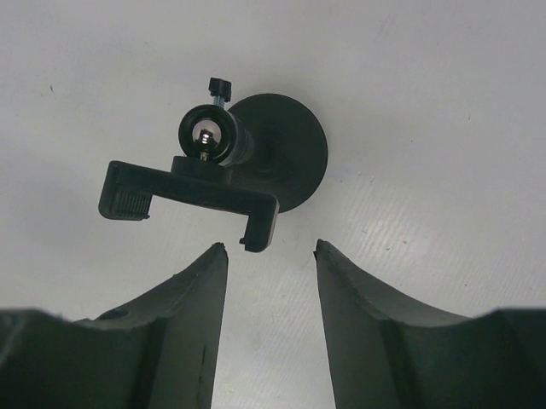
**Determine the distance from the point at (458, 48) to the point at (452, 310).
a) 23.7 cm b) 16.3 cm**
a)

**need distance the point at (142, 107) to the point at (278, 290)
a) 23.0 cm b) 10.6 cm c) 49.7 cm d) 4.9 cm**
a)

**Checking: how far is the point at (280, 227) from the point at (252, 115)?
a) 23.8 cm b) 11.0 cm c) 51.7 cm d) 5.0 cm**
b)

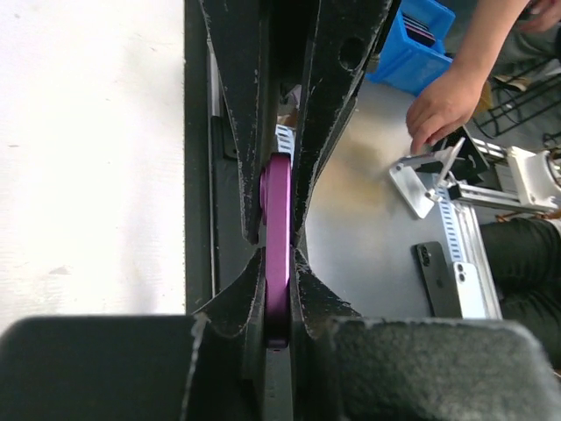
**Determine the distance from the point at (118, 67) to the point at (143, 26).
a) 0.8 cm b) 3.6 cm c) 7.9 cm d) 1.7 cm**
c)

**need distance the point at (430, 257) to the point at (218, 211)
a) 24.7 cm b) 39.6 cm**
b)

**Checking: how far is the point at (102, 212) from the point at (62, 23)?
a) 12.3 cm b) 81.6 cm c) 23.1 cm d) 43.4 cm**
c)

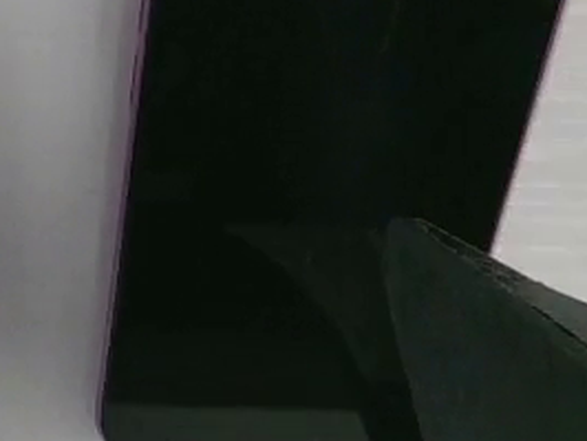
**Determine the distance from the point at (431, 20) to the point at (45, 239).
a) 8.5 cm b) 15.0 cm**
a)

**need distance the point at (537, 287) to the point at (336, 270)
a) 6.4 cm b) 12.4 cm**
a)

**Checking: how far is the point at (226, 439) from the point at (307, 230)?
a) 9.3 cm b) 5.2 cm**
b)

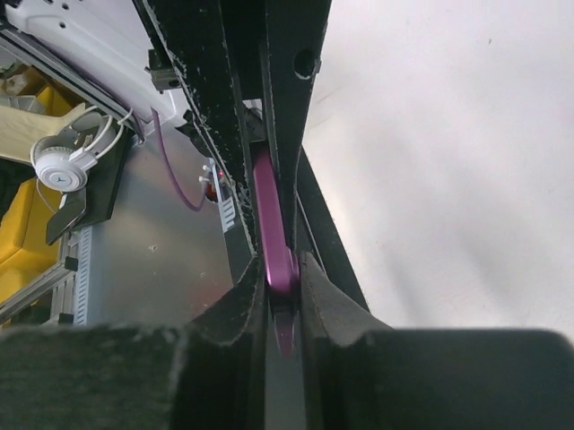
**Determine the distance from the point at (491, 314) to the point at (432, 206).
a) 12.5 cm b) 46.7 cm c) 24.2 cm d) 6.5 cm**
a)

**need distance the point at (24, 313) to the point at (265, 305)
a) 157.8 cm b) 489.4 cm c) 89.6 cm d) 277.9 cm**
c)

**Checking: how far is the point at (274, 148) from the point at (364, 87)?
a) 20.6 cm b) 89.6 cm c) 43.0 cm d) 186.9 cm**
c)

